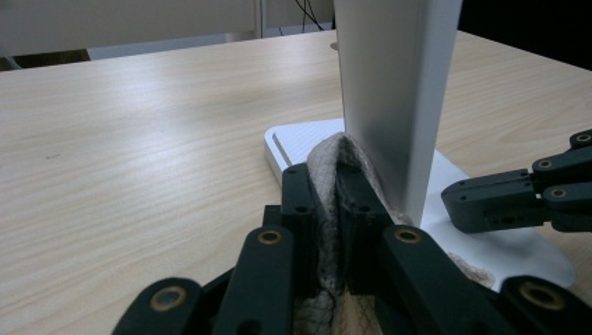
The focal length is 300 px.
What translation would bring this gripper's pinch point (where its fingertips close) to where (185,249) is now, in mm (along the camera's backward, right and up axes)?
(-54, -71, -37)

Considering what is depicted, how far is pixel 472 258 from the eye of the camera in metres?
0.15

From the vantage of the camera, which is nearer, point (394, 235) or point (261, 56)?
point (394, 235)

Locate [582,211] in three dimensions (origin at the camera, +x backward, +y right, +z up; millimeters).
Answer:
(-128, 122, -18)

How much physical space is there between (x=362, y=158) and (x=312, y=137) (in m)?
0.12

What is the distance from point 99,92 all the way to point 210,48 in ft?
0.55

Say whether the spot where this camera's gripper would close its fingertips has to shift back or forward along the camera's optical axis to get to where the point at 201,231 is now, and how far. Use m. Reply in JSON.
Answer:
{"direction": "forward", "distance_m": 0.064}

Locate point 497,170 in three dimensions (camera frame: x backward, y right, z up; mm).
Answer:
(-233, 157, -2)

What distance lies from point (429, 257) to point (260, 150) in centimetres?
19.2

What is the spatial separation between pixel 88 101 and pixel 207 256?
0.761ft

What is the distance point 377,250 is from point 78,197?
7.88 inches

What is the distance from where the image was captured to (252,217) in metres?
0.19

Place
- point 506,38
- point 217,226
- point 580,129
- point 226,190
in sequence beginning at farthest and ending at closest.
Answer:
point 506,38 > point 580,129 > point 226,190 > point 217,226

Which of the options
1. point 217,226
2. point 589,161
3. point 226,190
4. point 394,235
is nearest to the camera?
point 394,235

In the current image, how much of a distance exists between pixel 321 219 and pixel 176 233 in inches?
4.71

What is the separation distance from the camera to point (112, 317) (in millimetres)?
138

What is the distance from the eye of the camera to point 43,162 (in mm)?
221

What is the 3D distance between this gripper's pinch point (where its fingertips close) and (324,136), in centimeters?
11.4

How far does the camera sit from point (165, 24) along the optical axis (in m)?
1.39

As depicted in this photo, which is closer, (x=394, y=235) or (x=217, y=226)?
(x=394, y=235)

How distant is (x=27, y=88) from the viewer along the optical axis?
311mm

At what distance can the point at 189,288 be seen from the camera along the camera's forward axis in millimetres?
58

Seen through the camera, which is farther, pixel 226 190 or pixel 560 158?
pixel 226 190

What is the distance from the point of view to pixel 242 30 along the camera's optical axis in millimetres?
1582

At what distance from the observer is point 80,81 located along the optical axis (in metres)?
0.33

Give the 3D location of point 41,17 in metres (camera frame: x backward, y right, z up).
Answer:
(-1.180, -0.998, 0.592)

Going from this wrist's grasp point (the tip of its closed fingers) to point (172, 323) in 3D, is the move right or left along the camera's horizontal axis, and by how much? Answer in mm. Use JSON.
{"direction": "left", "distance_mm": 30}
